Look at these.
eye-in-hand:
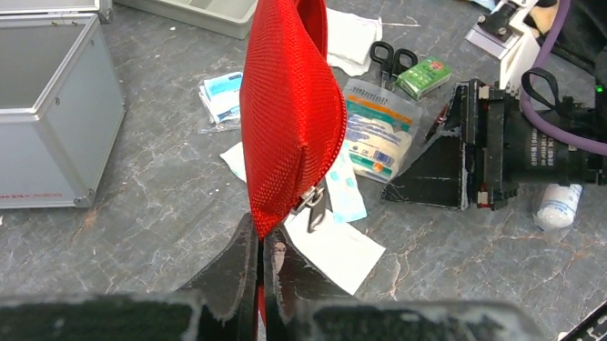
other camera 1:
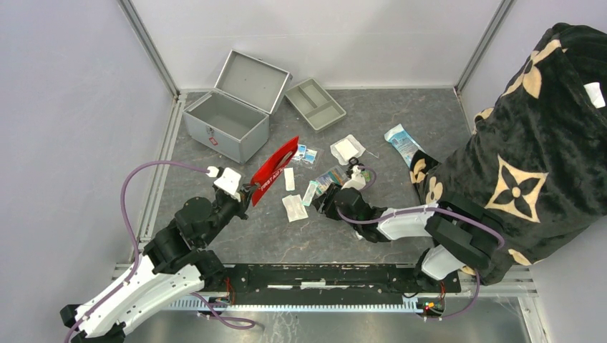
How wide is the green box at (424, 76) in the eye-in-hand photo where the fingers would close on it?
3.7 centimetres

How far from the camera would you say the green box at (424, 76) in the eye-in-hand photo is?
46.7 centimetres

